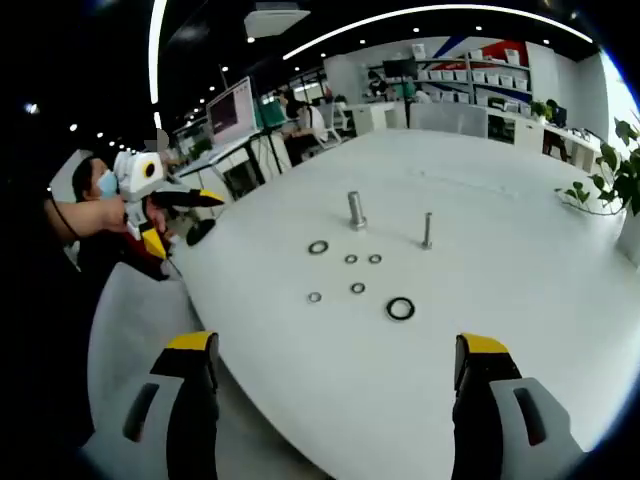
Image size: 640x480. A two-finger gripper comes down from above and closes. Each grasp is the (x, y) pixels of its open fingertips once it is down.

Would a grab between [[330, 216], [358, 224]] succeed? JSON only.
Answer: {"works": false, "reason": "misses"}

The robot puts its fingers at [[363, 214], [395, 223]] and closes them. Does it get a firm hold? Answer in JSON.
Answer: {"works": false, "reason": "misses"}

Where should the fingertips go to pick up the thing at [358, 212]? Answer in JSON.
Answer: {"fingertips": [[340, 214], [371, 205]]}

